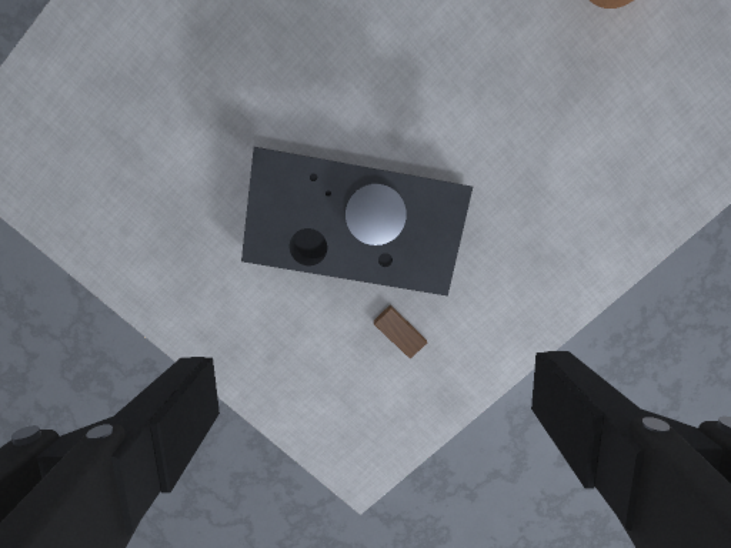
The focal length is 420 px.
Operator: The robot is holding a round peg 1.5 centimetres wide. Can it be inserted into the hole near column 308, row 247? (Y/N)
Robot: Y.
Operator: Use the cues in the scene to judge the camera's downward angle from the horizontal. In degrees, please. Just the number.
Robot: 76
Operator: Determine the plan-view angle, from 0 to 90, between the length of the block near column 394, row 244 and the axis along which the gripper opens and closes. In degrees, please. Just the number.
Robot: 11
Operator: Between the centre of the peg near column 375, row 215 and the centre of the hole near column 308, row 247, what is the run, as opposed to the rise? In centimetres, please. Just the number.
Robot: 6.4
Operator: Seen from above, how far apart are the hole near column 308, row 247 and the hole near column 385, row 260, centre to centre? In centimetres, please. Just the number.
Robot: 6.7
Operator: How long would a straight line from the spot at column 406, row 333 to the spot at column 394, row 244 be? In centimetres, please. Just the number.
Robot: 9.3
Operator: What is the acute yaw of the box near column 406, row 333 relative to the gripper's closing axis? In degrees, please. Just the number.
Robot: 46
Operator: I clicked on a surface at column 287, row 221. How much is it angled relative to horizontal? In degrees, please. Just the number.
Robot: 0
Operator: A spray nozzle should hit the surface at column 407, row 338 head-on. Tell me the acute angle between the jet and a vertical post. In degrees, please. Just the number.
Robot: 1
